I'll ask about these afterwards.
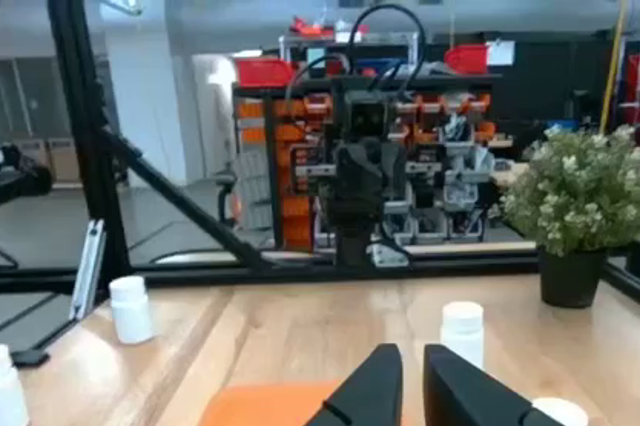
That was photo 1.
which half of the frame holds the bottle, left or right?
right
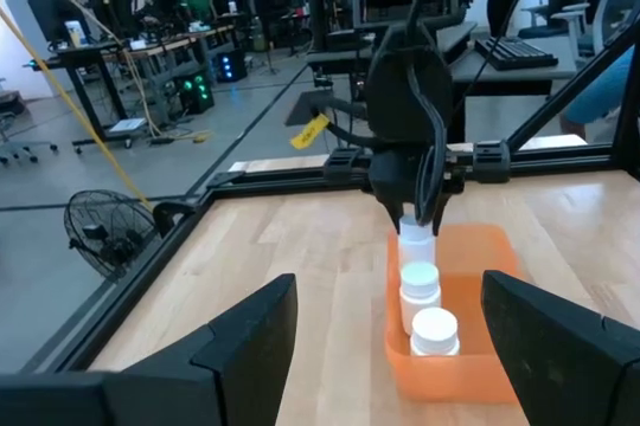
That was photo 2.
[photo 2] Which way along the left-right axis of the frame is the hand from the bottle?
left
